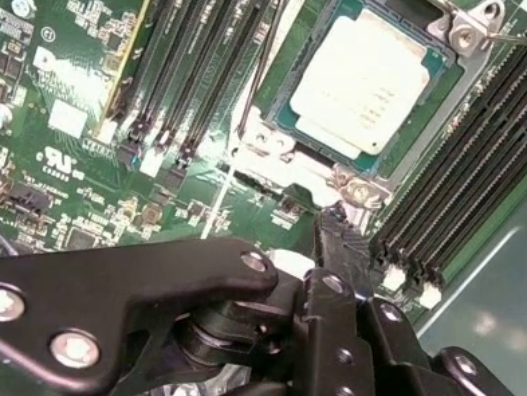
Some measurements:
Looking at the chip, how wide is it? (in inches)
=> 1.7 inches or so.
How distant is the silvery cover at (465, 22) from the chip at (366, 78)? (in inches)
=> It's about 1.6 inches.
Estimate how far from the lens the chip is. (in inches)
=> The chip sits about 7.8 inches away.
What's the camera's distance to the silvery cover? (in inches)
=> The depth is 7.5 inches.
